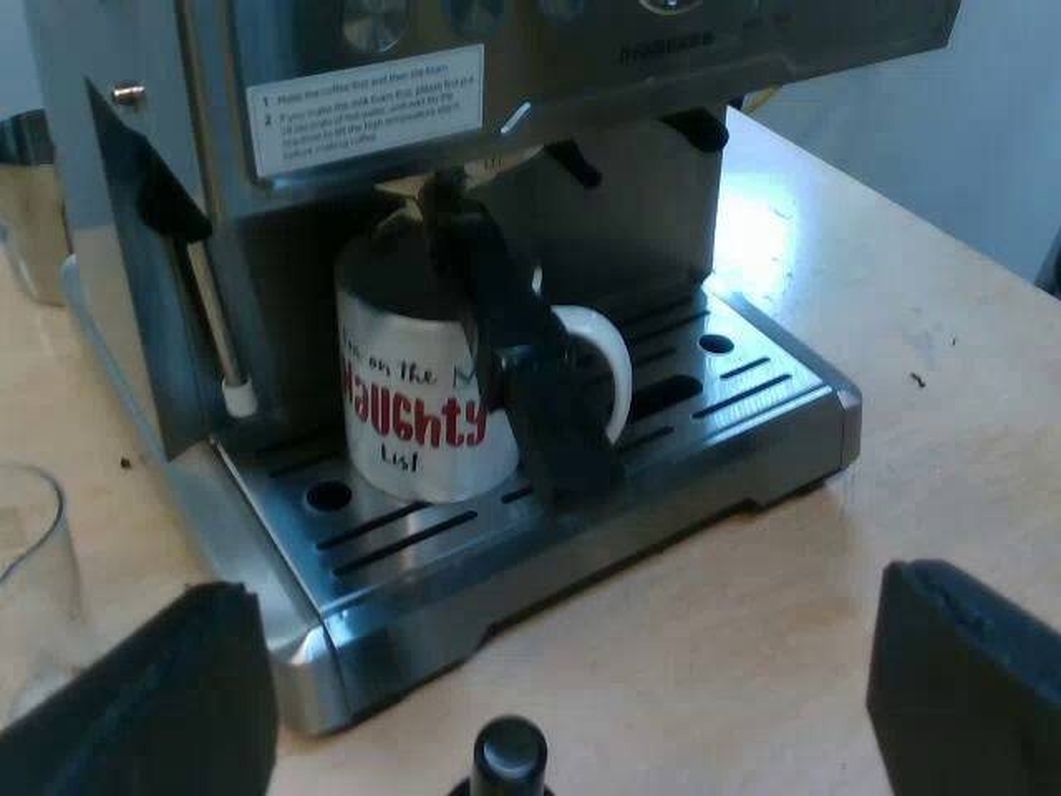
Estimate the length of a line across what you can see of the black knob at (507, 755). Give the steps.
Actual size ~ 2.5 cm
Edges: (473, 755), (547, 755)
Apparent size = 547 - 473 = 74 px
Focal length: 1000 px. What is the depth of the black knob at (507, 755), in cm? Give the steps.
Depth = focal length * actual size / apparent size = 1000 * 2.5 / 74 = 33.8 cm
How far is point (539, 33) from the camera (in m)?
0.286
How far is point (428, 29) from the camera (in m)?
0.265
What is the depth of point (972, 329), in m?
0.658
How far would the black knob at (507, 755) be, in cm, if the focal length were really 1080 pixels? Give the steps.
Depth = focal length * actual size / apparent size = 1080 * 2.5 / 74 = 36.5 cm
